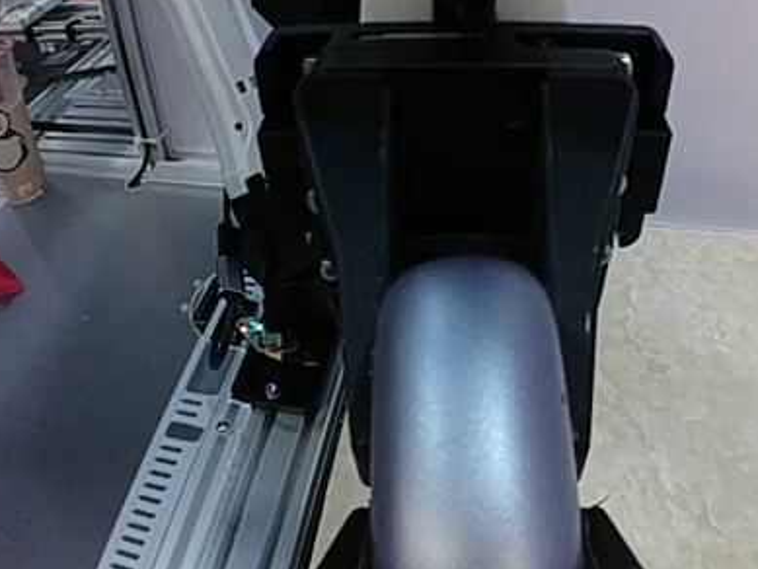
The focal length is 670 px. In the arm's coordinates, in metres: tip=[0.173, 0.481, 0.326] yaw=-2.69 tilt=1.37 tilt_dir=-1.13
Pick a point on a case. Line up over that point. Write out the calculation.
Case: at (472, 472)
Going straight down, the gripper lands at: (478, 539)
Offset right in the picture ≈ -0.001 m
Offset up in the picture ≈ -0.005 m (as if seen from straight overhead; perspective puts the point's pixel above the landing spot)
Picture right, in the arm's axes = (cos(yaw), sin(yaw)) = (cos(-2.69), sin(-2.69)) = (-0.900, -0.436)
Picture up, in the arm's axes = (-sin(yaw), cos(yaw)) = (0.436, -0.900)
Move = offset right × picture right + offset up × picture up = -0.001 × (-0.900, -0.436) + (-0.005) × (0.436, -0.900) = (-0.001, 0.005) m
New position = tip + move = (0.173, 0.481) + (-0.001, 0.005) = (0.172, 0.486) m
Distance to move = √((-0.001)² + 0.005²) = 0.005 m
Already lined up (within 0.02 m)? 0.005 < 0.02, so yes
